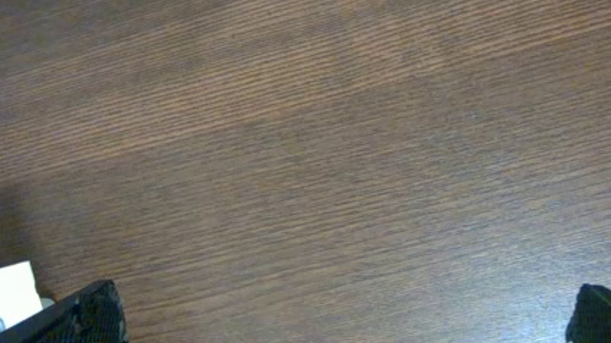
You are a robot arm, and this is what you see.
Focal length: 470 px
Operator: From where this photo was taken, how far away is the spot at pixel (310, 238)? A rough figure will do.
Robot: It's 27 cm away.
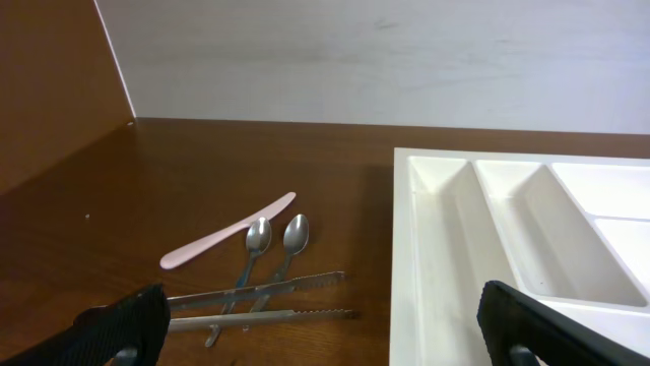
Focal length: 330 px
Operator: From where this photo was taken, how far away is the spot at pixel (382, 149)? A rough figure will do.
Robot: It's 53 cm away.
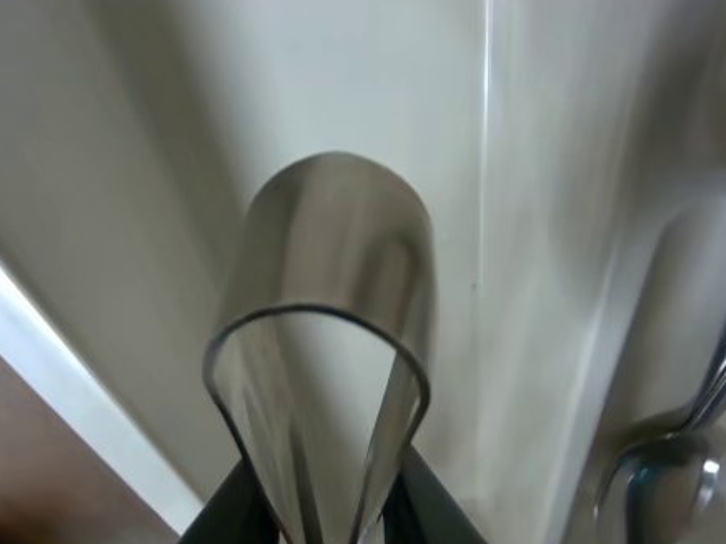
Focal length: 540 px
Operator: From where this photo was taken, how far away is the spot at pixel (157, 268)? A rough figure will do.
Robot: It's 13 cm away.
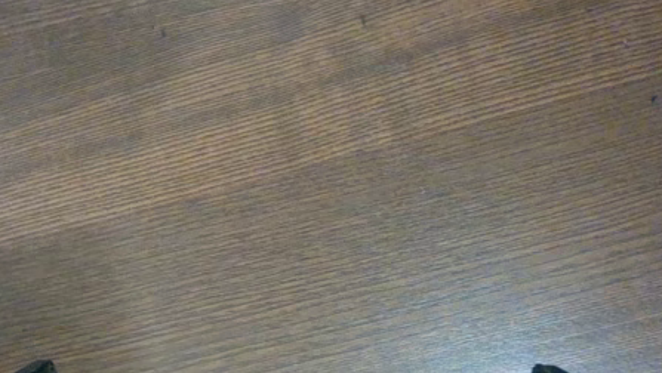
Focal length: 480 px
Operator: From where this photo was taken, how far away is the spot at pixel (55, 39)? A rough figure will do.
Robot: It's 26 cm away.
